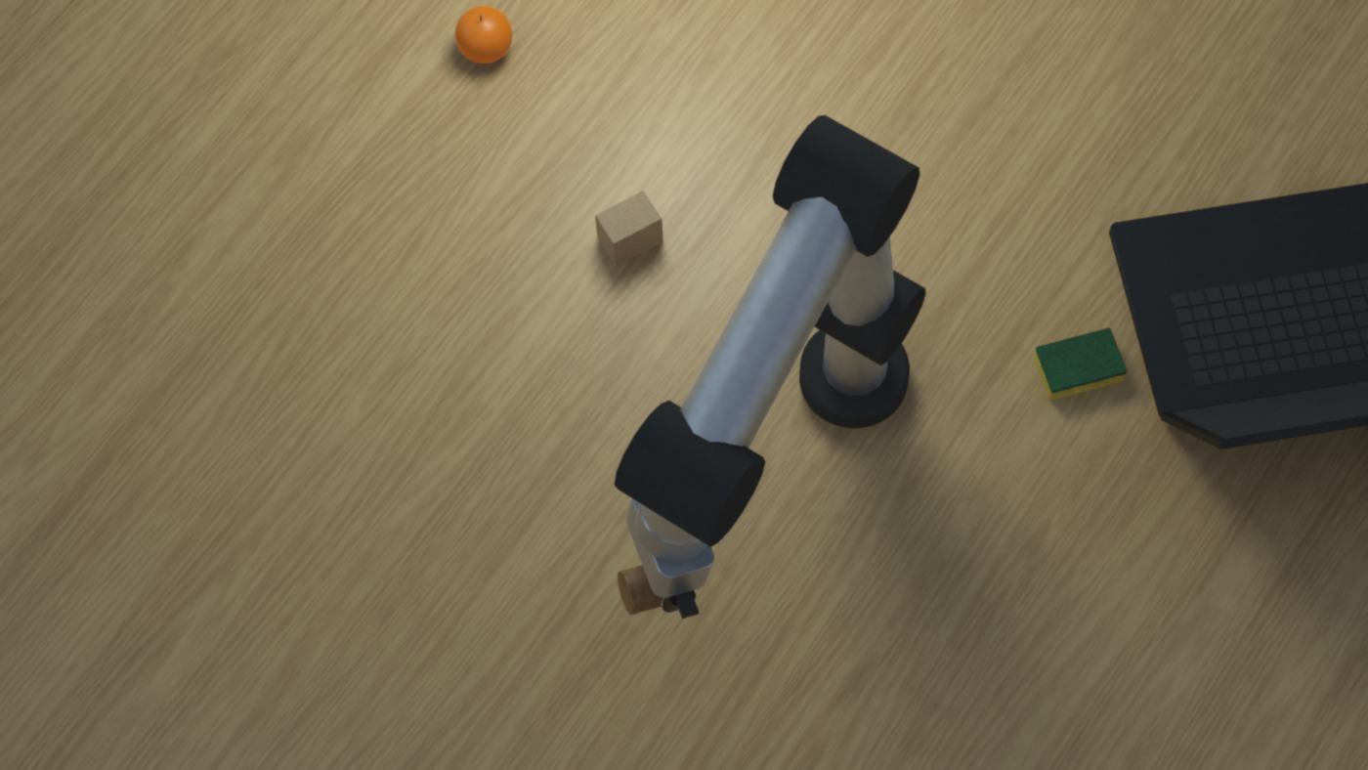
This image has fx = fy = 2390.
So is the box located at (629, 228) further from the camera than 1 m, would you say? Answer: Yes
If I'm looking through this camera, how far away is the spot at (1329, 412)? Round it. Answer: Around 2.4 m
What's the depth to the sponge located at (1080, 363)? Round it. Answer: Around 2.6 m
